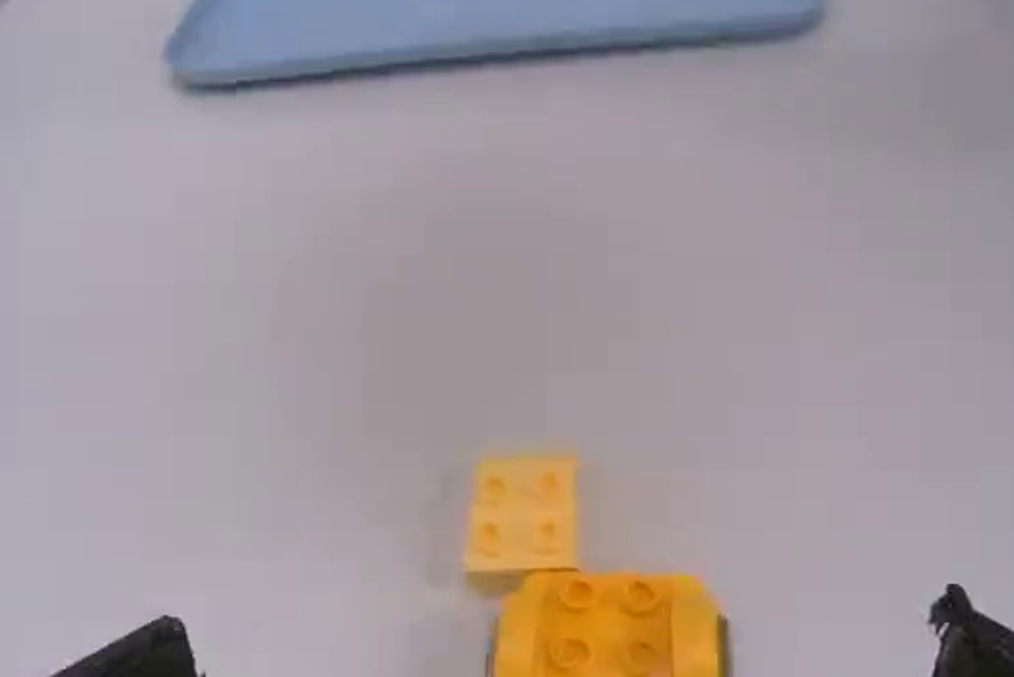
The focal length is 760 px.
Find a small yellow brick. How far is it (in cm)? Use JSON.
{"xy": [522, 516], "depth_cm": 22.7}
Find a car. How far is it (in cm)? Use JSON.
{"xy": [609, 676], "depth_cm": 19.2}
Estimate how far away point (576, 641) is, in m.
0.198
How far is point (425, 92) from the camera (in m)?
0.415
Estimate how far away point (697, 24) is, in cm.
41.9
